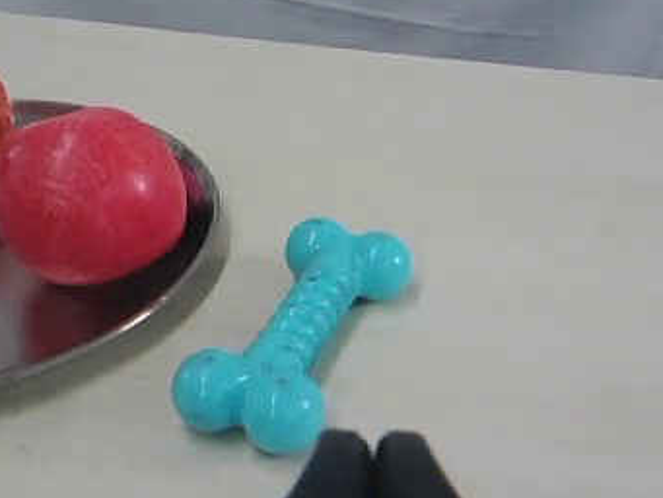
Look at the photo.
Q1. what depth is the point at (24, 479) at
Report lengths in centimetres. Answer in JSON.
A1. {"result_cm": 35.4}

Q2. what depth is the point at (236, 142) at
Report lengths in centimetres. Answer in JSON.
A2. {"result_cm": 57.5}

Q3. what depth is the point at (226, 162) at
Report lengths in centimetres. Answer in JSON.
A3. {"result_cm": 55.7}

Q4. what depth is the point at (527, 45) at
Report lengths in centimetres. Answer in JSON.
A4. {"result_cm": 105.7}

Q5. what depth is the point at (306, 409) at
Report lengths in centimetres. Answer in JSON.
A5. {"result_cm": 35.6}

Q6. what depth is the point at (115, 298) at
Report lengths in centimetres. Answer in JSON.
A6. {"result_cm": 43.0}

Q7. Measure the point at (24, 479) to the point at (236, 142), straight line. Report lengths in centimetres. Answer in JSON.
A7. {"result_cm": 27.2}

